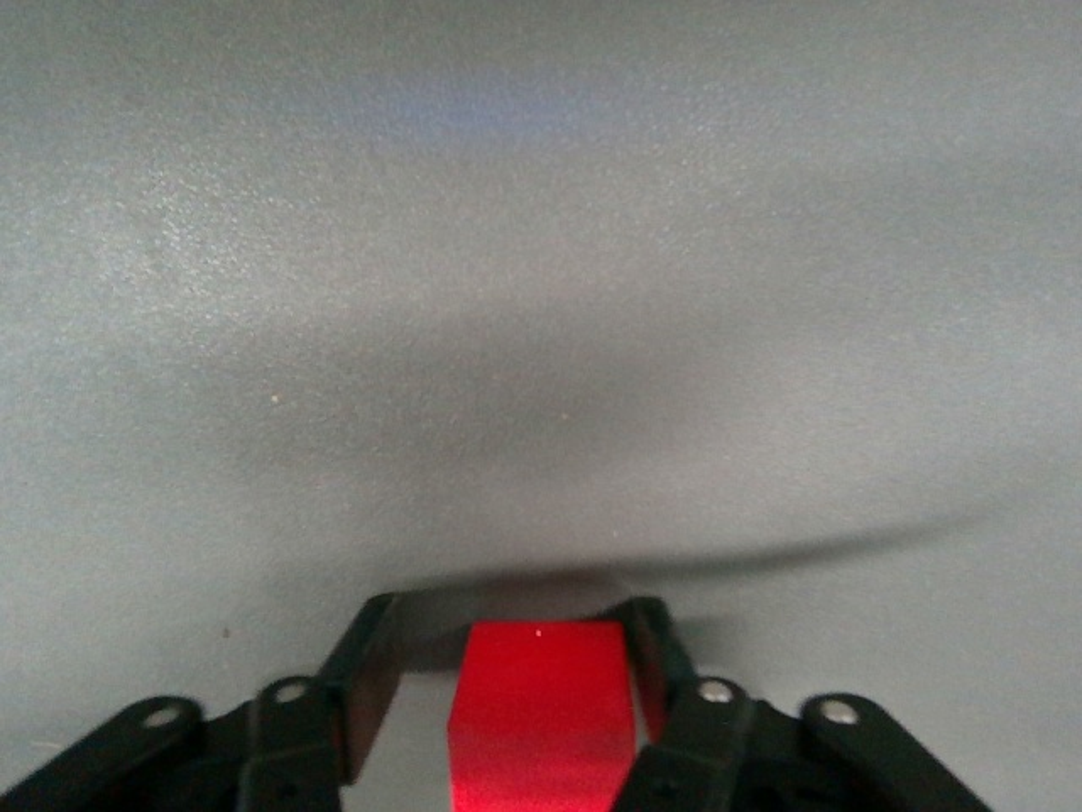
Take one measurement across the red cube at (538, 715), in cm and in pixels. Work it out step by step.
Actual span ~ 3.5 cm
Endpoints: (450, 715), (636, 715)
Span in pixels = 636 - 450 = 186 px
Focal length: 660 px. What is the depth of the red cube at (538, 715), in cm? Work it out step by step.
Distance from the camera = focal length * actual span / span in pixels = 660 * 3.5 / 186 = 12.4 cm
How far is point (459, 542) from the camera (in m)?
0.145
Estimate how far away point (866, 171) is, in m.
0.125
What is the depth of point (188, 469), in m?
0.142
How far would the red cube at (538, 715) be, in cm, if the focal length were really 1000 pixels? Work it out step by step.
Distance from the camera = focal length * actual span / span in pixels = 1000 * 3.5 / 186 = 18.8 cm
